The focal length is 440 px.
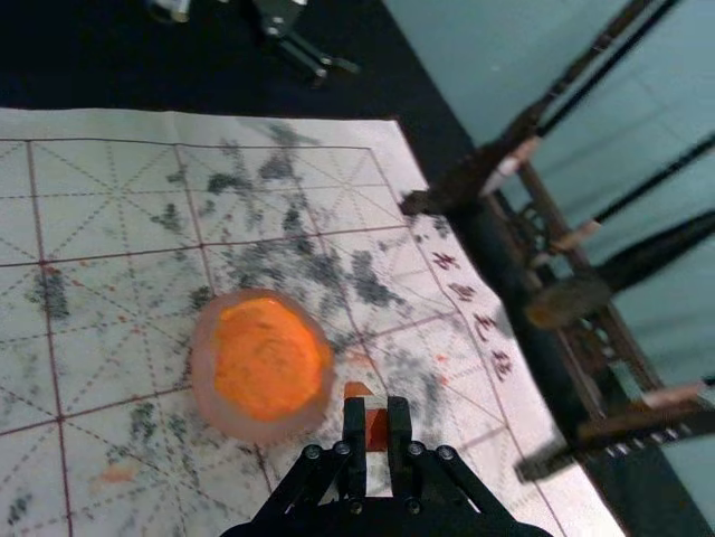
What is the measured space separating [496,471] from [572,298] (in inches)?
5.55

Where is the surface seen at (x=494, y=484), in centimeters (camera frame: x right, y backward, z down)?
(10.3, -32.1, 15.9)

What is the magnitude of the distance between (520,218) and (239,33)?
0.353 metres

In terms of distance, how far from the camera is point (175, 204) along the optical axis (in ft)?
1.092

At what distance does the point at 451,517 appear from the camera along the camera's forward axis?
107 mm

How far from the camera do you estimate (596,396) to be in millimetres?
328

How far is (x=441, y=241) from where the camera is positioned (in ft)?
1.427

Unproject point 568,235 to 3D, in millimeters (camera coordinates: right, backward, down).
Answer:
(159, -327, -25)

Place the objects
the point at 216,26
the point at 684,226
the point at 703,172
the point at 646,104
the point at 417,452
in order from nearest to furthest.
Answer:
the point at 417,452 < the point at 684,226 < the point at 703,172 < the point at 646,104 < the point at 216,26

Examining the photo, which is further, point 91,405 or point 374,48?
point 374,48

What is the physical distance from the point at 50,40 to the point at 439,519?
0.451 metres

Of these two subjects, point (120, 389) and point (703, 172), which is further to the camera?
point (703, 172)

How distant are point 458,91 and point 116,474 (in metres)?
0.539

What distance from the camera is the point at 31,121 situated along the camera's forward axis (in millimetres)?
318

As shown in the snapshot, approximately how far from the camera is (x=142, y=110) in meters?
0.365

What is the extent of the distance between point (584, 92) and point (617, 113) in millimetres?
143

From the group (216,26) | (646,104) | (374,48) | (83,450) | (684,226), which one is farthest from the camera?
(374,48)

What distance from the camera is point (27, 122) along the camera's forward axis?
12.45 inches

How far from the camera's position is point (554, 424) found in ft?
1.222

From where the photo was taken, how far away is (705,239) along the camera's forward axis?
0.252 m

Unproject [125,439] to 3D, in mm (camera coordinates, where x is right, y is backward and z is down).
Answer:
(-128, -244, 95)

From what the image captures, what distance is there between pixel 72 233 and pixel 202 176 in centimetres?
10.6

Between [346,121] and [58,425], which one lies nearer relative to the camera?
[58,425]
